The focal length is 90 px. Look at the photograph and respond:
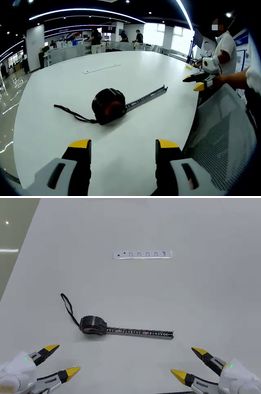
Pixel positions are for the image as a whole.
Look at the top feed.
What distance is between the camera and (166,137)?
0.214m

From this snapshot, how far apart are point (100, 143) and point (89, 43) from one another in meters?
3.536

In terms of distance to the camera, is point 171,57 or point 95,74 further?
point 171,57

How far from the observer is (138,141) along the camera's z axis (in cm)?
20.2

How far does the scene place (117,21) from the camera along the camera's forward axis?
16.854 ft

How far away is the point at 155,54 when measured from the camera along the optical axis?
4.926ft

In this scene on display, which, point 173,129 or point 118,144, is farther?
point 173,129

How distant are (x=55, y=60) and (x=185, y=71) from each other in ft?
4.830

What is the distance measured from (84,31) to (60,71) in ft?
21.523

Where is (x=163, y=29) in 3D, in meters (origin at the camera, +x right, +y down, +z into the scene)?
(2.262, -4.522, 4.537)

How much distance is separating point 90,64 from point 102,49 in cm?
280.6

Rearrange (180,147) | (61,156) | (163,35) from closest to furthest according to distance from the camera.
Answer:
(61,156), (180,147), (163,35)

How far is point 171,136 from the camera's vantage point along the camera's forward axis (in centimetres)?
21.7

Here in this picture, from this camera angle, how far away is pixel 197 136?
0.216 m

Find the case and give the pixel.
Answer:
(109, 105)

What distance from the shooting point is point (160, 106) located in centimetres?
31.8

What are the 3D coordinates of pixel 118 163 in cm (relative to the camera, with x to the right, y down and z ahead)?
(-2.5, 13.4, 15.3)

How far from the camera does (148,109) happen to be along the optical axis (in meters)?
0.295
